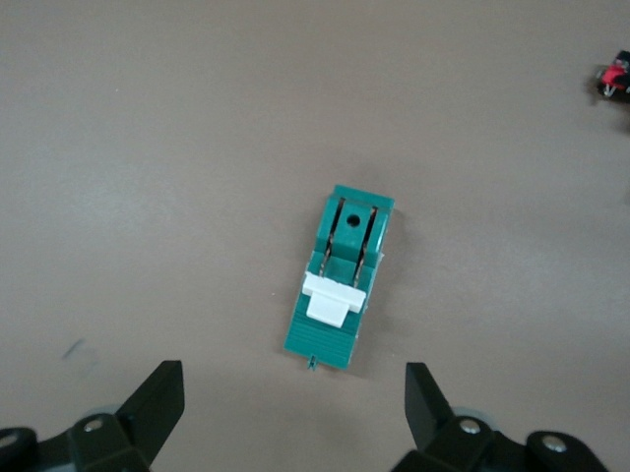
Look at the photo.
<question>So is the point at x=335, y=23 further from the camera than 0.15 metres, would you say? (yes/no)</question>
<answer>yes</answer>
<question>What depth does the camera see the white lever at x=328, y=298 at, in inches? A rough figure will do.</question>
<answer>9 inches</answer>
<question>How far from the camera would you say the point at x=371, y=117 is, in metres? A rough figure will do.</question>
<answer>0.31 metres</answer>
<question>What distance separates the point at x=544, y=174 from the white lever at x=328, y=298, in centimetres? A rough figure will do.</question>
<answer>19 centimetres</answer>
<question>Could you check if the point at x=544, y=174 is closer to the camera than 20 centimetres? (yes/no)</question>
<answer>no</answer>
